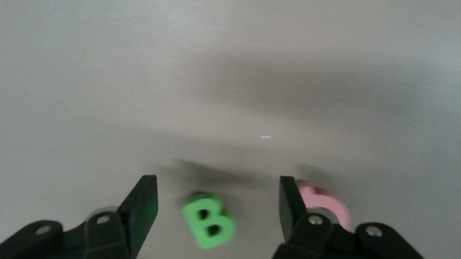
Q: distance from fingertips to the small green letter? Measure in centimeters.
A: 4
